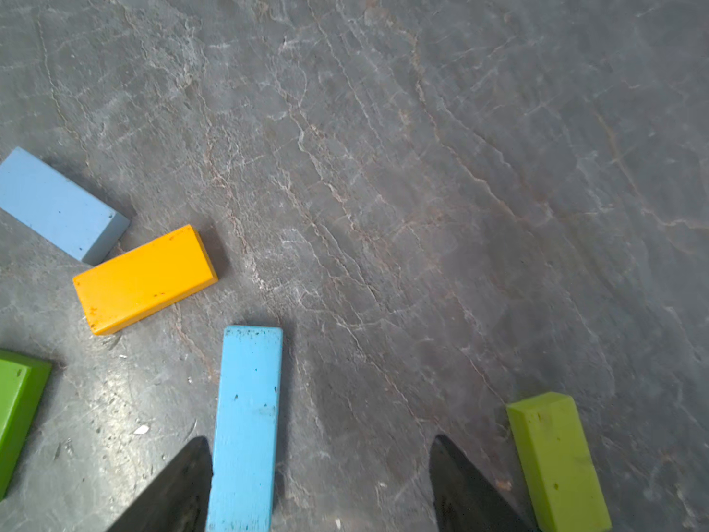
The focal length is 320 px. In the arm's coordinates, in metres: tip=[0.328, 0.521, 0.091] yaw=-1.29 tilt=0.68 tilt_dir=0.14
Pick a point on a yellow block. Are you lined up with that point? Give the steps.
Yellow block: pixel (163, 271)
Going straight down, the gripper lands at: (304, 415)
Error right in the picture: about -0.072 m
Error up in the picture: about 0.065 m
Picture right, in the arm's axes = (cos(yaw), sin(yaw)) = (cos(-1.29), sin(-1.29)) = (0.277, -0.961)
Picture up, in the arm's axes = (-sin(yaw), cos(yaw)) = (0.961, 0.277)
Move = error right * picture right + error up * picture up = -0.072 * (0.277, -0.961) + 0.065 * (0.961, 0.277) = (0.043, 0.087) m
Target = tip + move = (0.328, 0.521) + (0.043, 0.087) = (0.371, 0.608) m
Distance to move = sqrt(0.043^2 + 0.087^2) = 0.097 m
Lined up (within 0.02 m)? 0.097 >= 0.02, so no
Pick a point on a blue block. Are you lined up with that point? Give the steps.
Blue block: pixel (26, 187)
Going straight down, the gripper lands at: (304, 415)
Error right in the picture: about -0.141 m
Error up in the picture: about 0.102 m
Picture right, in the arm's axes = (cos(yaw), sin(yaw)) = (cos(-1.29), sin(-1.29)) = (0.277, -0.961)
Picture up, in the arm's axes = (-sin(yaw), cos(yaw)) = (0.961, 0.277)
Move = error right * picture right + error up * picture up = -0.141 * (0.277, -0.961) + 0.102 * (0.961, 0.277) = (0.059, 0.164) m
Target = tip + move = (0.328, 0.521) + (0.059, 0.164) = (0.387, 0.685) m
Distance to move = sqrt(0.059^2 + 0.164^2) = 0.174 m
Lined up (within 0.02 m)? 0.174 >= 0.02, so no
